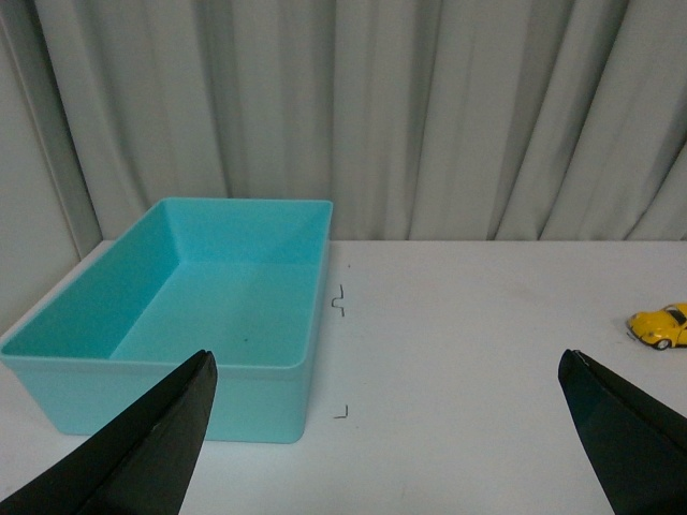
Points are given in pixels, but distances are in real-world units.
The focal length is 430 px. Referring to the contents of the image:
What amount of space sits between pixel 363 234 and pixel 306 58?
0.827ft

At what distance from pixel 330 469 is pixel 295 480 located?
1.15 inches

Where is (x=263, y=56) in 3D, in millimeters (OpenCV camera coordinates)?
(-96, -251, 515)

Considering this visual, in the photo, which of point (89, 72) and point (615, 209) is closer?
point (89, 72)

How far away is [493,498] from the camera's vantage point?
335 millimetres

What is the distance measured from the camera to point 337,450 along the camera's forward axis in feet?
1.208

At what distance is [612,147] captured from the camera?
1.889 feet

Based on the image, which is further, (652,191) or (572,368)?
(652,191)

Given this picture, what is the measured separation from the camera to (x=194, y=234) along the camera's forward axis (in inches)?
23.40

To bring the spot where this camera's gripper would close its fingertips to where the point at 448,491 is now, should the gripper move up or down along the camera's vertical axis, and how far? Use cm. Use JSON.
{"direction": "down", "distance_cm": 16.1}

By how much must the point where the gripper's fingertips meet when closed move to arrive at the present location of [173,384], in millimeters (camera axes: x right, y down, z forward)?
(-43, 3, -17)

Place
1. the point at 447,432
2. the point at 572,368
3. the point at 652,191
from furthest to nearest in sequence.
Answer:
the point at 652,191 > the point at 447,432 > the point at 572,368

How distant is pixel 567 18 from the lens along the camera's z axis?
0.496m

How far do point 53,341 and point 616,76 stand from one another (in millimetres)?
684

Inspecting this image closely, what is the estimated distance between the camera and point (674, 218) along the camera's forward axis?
2.094 feet

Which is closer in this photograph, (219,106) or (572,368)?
(572,368)

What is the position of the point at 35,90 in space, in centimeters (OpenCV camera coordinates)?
(-37.5, -21.2, 51.9)

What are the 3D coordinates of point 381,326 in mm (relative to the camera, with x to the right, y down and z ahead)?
(46, 75, 512)

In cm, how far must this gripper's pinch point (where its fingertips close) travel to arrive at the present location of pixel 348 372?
35.7

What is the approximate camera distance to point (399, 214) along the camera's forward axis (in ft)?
2.051

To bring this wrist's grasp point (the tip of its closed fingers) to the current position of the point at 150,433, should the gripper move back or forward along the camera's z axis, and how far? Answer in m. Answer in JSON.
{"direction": "back", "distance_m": 0.029}

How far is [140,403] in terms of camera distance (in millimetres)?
77

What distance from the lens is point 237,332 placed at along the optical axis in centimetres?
49.6

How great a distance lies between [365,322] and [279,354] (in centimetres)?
11.3

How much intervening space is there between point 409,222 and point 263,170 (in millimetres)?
226

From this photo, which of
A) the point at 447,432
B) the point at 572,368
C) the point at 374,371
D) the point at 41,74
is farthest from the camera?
the point at 41,74
